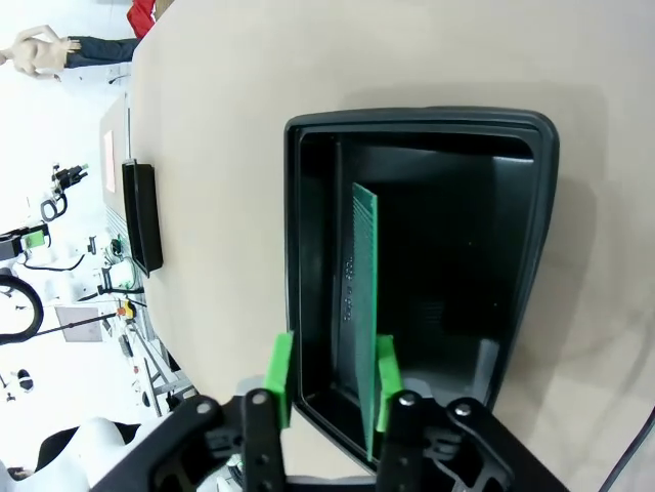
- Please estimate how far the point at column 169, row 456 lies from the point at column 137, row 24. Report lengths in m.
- 3.13m
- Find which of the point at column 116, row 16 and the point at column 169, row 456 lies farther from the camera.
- the point at column 116, row 16
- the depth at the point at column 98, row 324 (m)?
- 2.45m
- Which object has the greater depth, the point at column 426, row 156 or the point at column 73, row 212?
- the point at column 73, row 212
